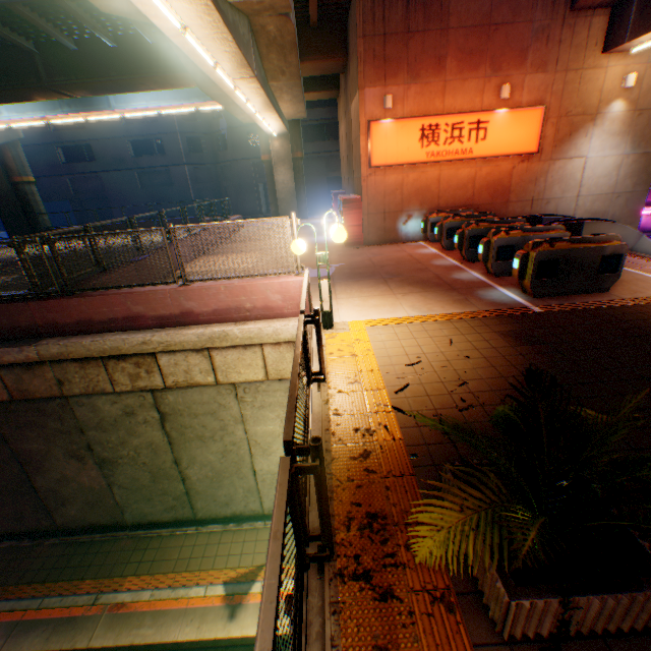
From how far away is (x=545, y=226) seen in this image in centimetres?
860

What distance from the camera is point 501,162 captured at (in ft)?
43.7

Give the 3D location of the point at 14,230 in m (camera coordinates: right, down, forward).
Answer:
(-25.33, -7.75, 26.53)

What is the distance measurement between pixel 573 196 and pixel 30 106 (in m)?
29.9

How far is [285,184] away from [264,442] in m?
22.3

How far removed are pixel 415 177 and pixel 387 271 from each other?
563cm

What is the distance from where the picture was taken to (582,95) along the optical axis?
12.4 m

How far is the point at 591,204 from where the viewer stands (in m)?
14.1

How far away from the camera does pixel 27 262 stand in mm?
6688

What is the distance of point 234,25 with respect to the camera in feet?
27.1

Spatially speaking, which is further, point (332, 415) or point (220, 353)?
point (220, 353)

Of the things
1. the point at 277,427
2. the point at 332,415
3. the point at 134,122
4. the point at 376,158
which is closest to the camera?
the point at 332,415

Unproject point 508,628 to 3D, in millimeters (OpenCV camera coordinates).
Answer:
(1102, 1827, 1965)

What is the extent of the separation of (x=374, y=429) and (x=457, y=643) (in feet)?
6.52

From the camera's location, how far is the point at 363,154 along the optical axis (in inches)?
515

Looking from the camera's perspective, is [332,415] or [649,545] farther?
[332,415]

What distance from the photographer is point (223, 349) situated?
7297 millimetres

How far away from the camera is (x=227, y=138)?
3447cm

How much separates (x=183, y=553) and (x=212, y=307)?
703cm

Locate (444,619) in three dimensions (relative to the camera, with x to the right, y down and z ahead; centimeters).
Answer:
(80, 198, 219)

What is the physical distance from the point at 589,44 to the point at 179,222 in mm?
26730

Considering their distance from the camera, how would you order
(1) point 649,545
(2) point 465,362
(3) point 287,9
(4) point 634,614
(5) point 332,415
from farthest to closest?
(3) point 287,9, (2) point 465,362, (5) point 332,415, (1) point 649,545, (4) point 634,614
